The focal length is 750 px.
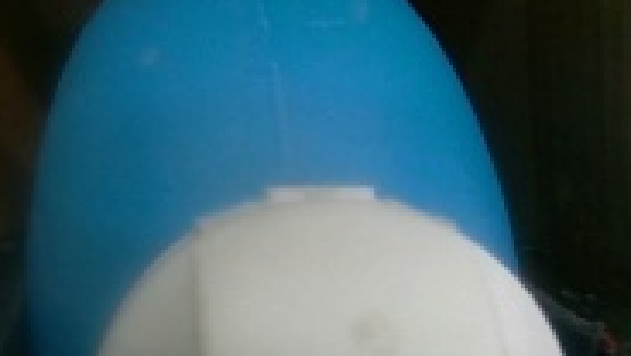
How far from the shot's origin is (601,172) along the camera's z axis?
10.1cm

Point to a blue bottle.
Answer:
(262,162)

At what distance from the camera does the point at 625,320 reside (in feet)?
0.257

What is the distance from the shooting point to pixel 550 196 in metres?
0.095

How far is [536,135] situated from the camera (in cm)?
10.3

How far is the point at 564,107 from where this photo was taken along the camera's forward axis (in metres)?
0.108
